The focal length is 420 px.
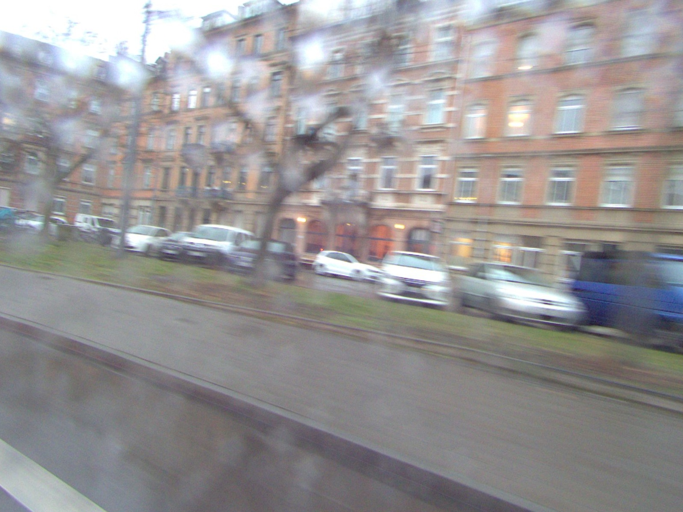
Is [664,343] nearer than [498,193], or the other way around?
[664,343]

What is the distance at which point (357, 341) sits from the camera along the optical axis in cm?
652

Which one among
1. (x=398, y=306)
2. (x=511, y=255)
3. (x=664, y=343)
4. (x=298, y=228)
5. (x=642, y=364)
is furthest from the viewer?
(x=298, y=228)

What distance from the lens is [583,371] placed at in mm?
5506

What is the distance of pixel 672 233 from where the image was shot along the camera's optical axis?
1827 cm

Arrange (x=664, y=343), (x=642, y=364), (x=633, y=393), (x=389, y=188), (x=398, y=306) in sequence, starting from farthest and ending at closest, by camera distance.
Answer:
(x=389, y=188) > (x=398, y=306) > (x=664, y=343) > (x=642, y=364) > (x=633, y=393)

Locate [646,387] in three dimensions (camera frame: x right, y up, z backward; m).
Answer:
(3.71, -1.54, -5.13)

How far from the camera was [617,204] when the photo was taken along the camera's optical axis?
64.5ft

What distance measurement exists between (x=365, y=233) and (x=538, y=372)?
70.1ft

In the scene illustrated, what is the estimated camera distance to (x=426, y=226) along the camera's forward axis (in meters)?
24.6

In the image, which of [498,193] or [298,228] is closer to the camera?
[498,193]

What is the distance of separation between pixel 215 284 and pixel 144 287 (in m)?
1.61

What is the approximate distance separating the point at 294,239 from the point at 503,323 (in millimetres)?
25074

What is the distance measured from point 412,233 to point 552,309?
55.0 ft

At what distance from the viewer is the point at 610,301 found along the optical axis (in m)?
9.48

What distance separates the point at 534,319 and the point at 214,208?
30.6 metres

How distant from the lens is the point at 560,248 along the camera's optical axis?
20661 mm

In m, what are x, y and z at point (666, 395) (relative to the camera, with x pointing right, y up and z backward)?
(3.74, -1.54, -4.85)

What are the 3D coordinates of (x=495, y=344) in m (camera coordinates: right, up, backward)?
(2.42, -1.35, -6.63)

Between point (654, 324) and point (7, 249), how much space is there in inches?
776

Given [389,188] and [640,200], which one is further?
[389,188]

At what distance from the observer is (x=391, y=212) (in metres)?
25.8

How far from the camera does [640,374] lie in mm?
5489
